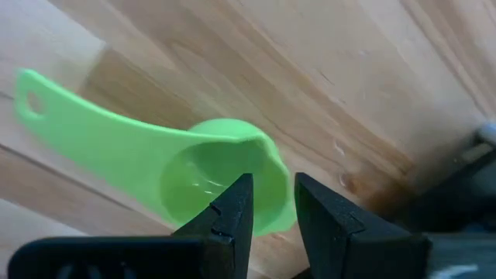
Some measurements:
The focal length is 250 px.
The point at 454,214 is 2.4 cm above the table.
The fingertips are 4.2 cm off the table.
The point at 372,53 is 0.0 cm above the table.
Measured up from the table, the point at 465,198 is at 2.3 cm.
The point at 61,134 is 2.9 cm above the table.
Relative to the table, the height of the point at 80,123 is 3.1 cm.
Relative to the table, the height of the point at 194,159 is 2.3 cm.
